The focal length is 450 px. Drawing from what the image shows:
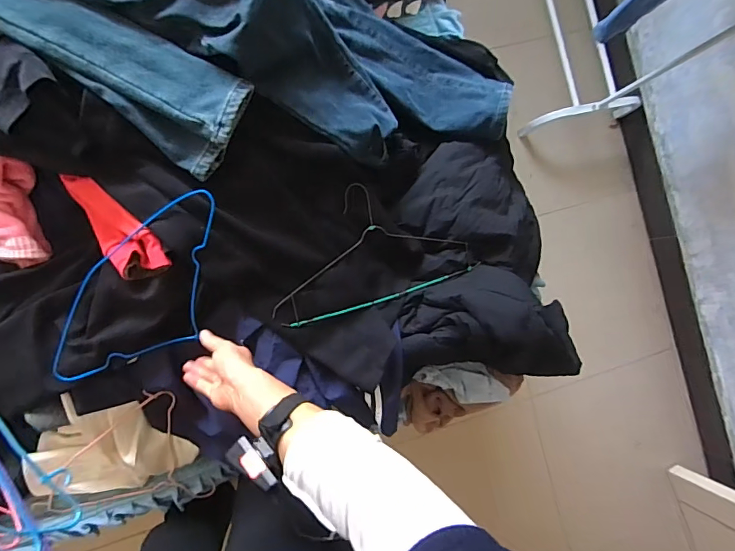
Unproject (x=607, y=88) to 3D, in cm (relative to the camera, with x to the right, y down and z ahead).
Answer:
(73.0, -57.1, 140.0)

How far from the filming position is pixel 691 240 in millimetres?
1464

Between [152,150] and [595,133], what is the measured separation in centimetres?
148.6

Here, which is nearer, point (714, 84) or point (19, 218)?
point (19, 218)

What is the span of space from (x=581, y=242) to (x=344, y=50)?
134.3 cm

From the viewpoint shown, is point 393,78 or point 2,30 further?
point 393,78

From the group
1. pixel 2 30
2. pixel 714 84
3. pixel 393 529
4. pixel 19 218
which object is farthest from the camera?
pixel 714 84

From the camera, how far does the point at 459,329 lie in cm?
73.8

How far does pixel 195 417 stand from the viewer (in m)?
0.761

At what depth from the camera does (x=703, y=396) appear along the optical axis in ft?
5.232

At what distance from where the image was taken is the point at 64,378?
0.671m

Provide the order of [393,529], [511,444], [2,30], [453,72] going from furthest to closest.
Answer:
[511,444]
[453,72]
[2,30]
[393,529]

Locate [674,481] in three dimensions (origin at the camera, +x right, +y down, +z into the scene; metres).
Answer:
(1.096, 0.740, 1.655)

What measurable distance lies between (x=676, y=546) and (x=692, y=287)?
0.994 meters

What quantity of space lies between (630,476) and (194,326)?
5.976 feet

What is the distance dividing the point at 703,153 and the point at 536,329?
0.985 metres

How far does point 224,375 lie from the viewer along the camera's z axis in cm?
57.4

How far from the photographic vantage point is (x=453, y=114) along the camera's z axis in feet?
2.687

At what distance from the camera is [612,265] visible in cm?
168.4

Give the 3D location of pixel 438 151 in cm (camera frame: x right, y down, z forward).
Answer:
(12.7, -22.4, 81.5)

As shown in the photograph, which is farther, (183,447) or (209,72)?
(183,447)

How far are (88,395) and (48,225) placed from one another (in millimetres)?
288

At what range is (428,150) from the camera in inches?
33.15
